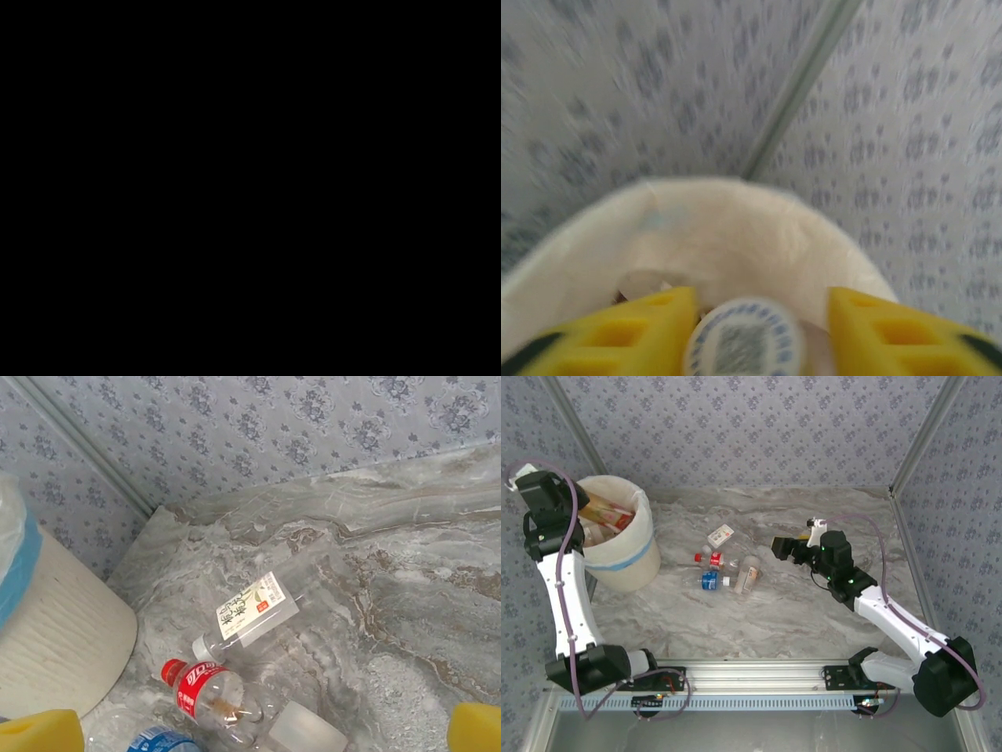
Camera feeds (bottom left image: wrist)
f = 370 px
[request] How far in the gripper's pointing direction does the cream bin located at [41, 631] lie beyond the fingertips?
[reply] Approx. 302 millimetres.
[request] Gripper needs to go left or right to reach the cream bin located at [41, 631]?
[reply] Left!
